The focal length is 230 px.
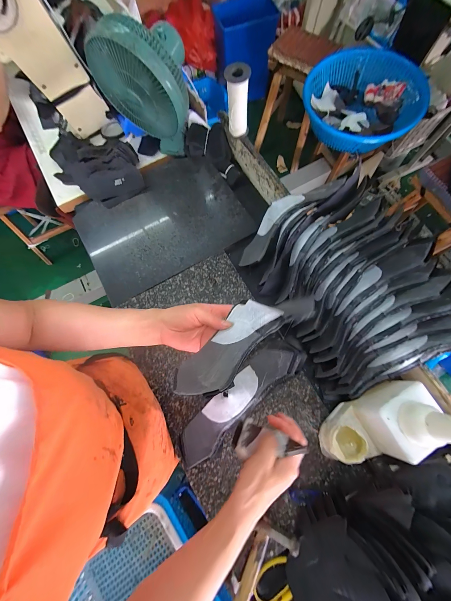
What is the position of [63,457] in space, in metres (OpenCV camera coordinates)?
(-0.137, 0.133, 0.191)

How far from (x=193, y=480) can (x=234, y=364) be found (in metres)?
0.377

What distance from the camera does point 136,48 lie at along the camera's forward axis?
44.6 cm

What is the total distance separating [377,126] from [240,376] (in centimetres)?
142.7

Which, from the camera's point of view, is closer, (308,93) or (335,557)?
(335,557)

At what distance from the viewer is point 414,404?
0.413 meters

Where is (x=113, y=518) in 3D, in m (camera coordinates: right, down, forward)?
(-0.164, 0.320, 0.332)

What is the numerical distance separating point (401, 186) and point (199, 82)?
1.686 metres

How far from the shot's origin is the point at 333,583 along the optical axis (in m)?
0.405

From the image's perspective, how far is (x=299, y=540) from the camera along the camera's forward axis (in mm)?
448

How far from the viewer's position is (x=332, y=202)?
49.3cm

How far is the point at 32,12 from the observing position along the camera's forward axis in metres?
0.472

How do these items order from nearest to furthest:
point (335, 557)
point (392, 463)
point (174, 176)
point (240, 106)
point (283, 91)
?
point (335, 557)
point (392, 463)
point (240, 106)
point (174, 176)
point (283, 91)

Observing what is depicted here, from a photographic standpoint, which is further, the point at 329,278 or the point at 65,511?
the point at 329,278

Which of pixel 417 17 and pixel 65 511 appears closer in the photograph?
pixel 65 511

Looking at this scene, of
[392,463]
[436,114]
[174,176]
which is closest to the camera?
[392,463]

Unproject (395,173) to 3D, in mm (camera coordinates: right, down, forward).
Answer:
(1165, -871, 1554)

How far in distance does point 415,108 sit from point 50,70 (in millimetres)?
1489

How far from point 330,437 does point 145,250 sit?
64.4 centimetres

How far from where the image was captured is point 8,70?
0.865 meters

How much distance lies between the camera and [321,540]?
43.1 centimetres

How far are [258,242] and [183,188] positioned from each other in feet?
1.011

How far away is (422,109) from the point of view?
1033mm
